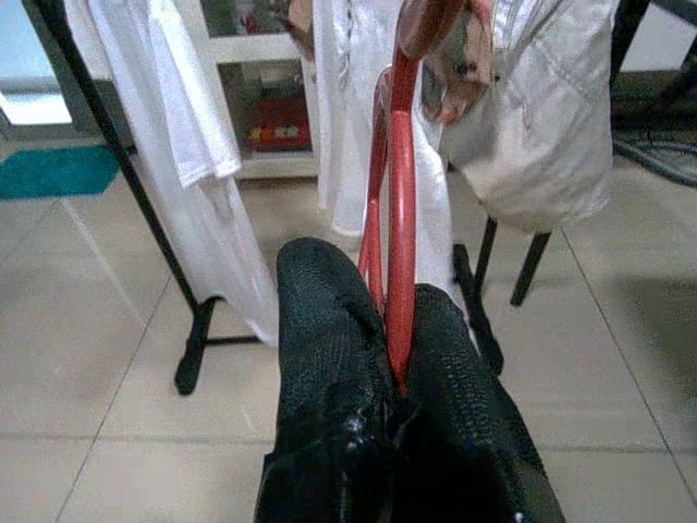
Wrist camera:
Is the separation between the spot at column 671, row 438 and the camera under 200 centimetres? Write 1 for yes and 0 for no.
1
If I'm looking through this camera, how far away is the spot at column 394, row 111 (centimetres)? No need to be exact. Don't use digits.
eight centimetres
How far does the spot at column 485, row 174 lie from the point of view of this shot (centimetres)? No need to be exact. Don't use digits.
sixty-eight centimetres
